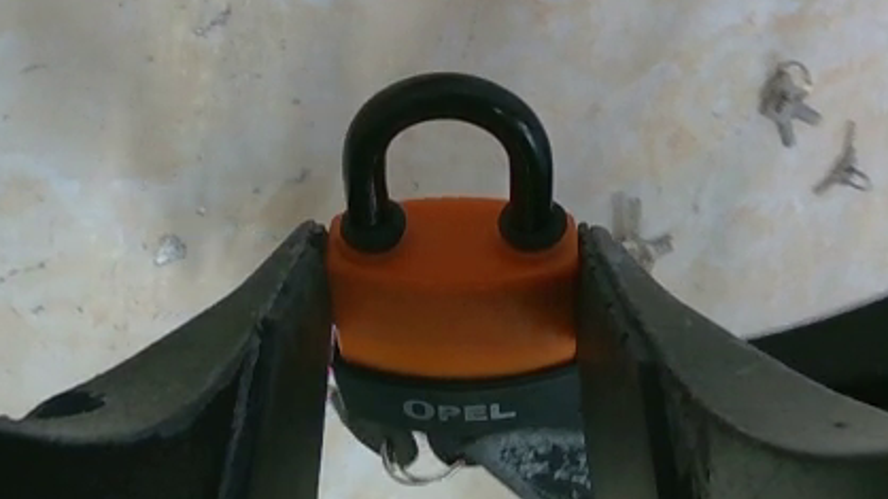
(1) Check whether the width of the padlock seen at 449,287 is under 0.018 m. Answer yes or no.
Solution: no
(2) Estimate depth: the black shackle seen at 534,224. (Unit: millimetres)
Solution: about 132 mm
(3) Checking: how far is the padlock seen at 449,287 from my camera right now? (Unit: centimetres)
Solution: about 12.9 cm
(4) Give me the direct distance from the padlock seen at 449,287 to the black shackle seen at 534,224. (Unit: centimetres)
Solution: about 1.7 cm
